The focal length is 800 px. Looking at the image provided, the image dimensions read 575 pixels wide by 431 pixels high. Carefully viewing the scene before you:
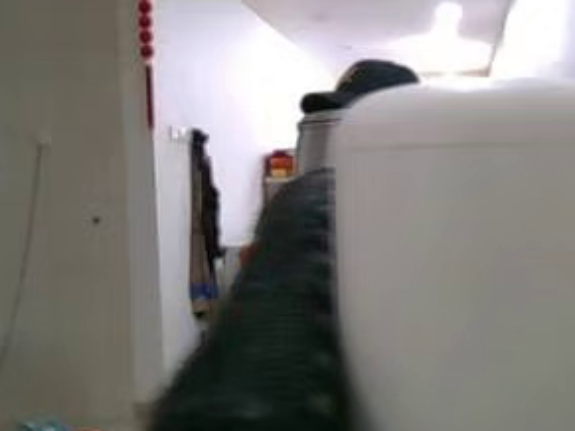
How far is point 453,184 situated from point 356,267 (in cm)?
1.1

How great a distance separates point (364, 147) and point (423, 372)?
18 millimetres

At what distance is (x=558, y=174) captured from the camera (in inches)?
2.32

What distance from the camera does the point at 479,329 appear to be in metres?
0.060

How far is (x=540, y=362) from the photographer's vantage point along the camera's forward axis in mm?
61

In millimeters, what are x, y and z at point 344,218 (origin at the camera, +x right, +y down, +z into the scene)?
(5, 0, 66)

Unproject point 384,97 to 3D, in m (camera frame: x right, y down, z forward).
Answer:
(0.008, -0.010, 0.065)

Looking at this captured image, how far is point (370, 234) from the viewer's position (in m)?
0.063

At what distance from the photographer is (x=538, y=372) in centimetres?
6.1

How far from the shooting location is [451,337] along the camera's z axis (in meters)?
0.060

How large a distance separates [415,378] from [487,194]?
1.5cm

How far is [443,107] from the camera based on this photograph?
6.1cm

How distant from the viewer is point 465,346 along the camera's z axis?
0.198ft

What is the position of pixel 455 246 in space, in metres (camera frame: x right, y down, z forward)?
(0.013, 0.002, 0.059)

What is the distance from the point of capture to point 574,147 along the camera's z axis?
0.059 meters
